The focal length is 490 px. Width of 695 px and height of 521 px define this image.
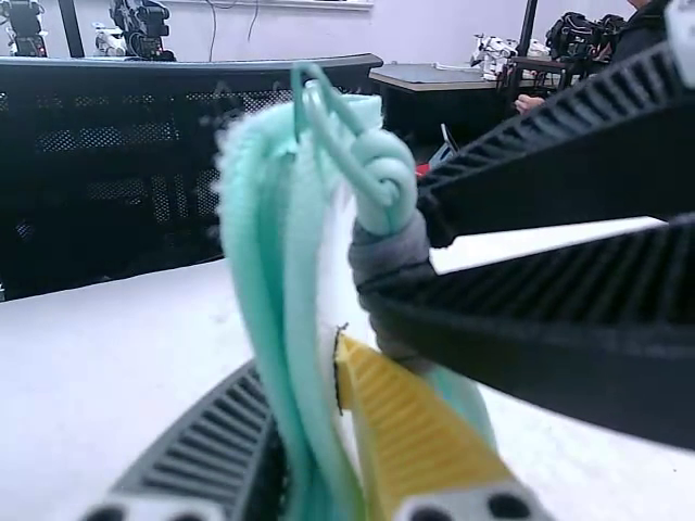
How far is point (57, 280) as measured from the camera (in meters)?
0.584

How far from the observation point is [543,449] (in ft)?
0.994

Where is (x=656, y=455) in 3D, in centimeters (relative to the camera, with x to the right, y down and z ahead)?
(18.8, 11.9, 29.8)

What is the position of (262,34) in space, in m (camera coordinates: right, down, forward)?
(-0.339, -0.896, 1.962)

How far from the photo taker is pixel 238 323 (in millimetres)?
421

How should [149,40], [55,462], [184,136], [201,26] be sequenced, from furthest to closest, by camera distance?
[201,26] → [149,40] → [184,136] → [55,462]

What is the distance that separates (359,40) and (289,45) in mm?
329

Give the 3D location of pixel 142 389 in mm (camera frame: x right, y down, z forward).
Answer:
(-144, 92, 347)

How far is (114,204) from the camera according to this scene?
54.2cm

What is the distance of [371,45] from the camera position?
2.183m

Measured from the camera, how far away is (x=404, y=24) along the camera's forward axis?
87.07 inches

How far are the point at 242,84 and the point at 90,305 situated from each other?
0.255m

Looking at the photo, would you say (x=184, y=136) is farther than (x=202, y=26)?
No

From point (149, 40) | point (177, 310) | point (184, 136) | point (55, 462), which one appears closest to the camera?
point (55, 462)

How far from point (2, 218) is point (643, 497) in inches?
23.73

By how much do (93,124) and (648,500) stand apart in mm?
516

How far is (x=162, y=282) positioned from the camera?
47.9cm

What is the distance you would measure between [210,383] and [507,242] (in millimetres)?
389

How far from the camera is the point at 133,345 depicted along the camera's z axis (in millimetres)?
391

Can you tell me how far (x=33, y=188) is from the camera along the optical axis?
0.495m

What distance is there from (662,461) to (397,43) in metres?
2.231

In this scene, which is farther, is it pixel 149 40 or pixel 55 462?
pixel 149 40
